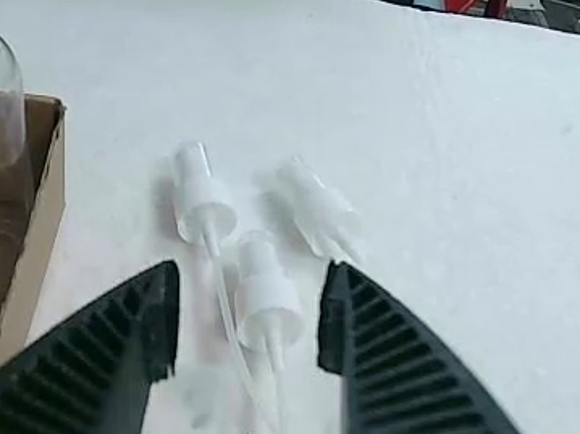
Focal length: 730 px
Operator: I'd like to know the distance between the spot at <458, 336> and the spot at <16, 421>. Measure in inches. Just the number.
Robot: 8.4
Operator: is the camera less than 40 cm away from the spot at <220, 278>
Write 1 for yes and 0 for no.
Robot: 1
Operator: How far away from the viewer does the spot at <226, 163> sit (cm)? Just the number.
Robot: 32.9
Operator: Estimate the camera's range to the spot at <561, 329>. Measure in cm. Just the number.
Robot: 29.5
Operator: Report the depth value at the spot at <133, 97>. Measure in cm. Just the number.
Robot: 35.4
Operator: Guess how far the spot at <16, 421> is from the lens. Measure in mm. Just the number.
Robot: 93
